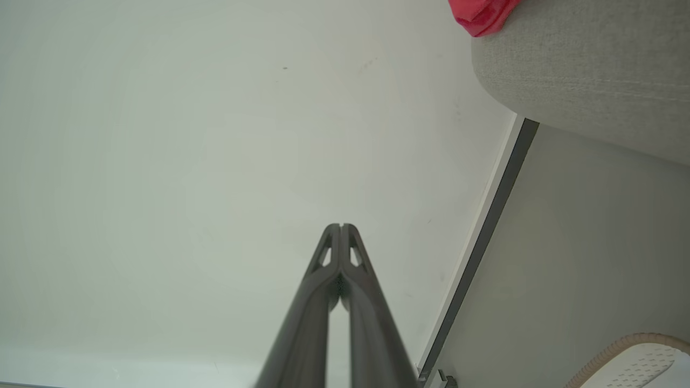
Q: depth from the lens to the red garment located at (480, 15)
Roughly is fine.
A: 235mm
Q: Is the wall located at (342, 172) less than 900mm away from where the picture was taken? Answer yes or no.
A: Yes
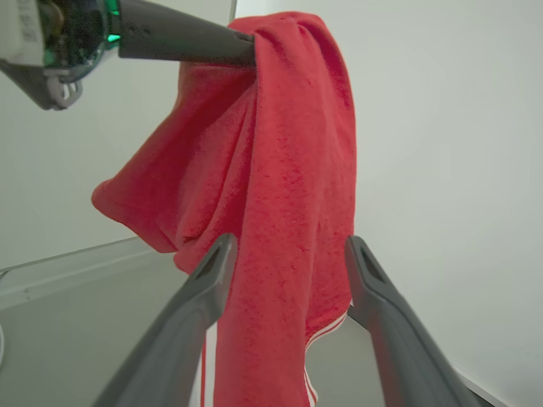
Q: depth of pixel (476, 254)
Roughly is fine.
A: 562mm
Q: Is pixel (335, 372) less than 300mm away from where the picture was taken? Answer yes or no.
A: No
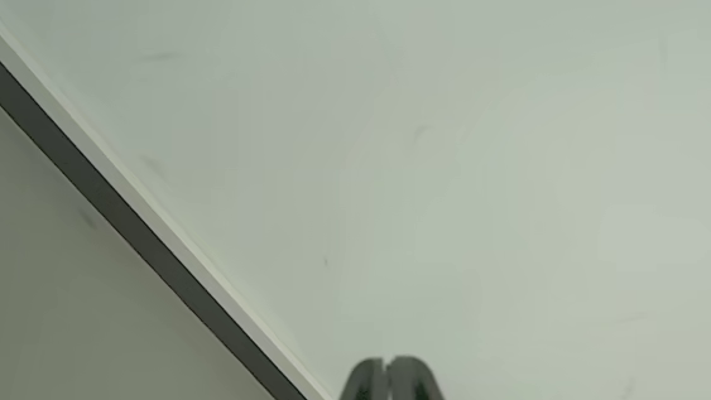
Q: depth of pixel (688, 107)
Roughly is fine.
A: 616mm
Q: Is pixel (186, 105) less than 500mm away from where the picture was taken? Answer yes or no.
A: No
